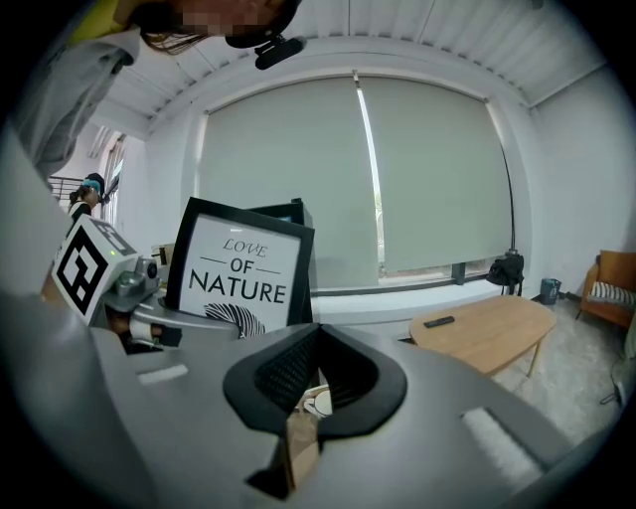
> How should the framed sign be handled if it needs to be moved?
Grip it firmly by its frame and keep it upright so it doesn't tip over.
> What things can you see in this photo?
There is a framed sign, a wooden table, window blinds, a chair with a striped cushion, a bin, a black bag, a cube with a black-and-white marker, a gripper and people.
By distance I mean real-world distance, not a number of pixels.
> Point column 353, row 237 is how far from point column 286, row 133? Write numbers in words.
One hundred five centimetres
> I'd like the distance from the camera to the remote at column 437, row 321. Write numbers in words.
Sixty-one centimetres
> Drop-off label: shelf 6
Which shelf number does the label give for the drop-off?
Shelf 6
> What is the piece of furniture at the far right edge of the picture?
It is an orange-brown chair with a striped cushion on it.
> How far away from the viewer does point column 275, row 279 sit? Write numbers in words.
Seventeen centimetres
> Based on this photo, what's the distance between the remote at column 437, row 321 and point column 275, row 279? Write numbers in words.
Eighty-six centimetres
